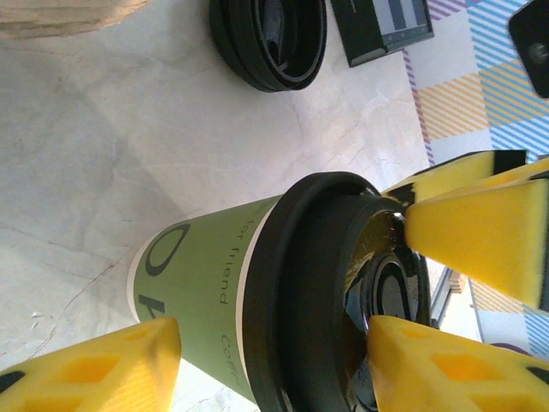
[request] I'm wondering how far the spot at x=225, y=228 is from the spot at x=141, y=97.
(1) 5.2 centimetres
(2) 10.5 centimetres
(3) 21.5 centimetres
[reply] 2
[request] camera to the spot at x=436, y=43 distance pls
(1) 35.7 centimetres
(2) 17.7 centimetres
(3) 25.2 centimetres
(4) 50.7 centimetres
[reply] 4
[request] I want to know how far the spot at x=192, y=246 is from the spot at x=183, y=395.
(1) 10.7 centimetres
(2) 21.8 centimetres
[reply] 1
[request] Can you see whether the spot at x=225, y=228 or the spot at x=183, y=395 is farther from the camera?
(1) the spot at x=225, y=228
(2) the spot at x=183, y=395
[reply] 2
[request] Give me the range from the camera to the spot at x=141, y=97.
(1) 18.0 centimetres
(2) 10.2 centimetres
[reply] 1
[request] The spot at x=238, y=315 closer than 20 centimetres to the lens?
(1) Yes
(2) No
[reply] 1
[request] I need to know if the spot at x=222, y=115 is closer than 30 centimetres to the camera.
(1) No
(2) Yes
[reply] 2
[request] Camera distance of the spot at x=192, y=246?
(1) 74.4 centimetres
(2) 22.8 centimetres
(3) 41.1 centimetres
(4) 12.6 centimetres
[reply] 4
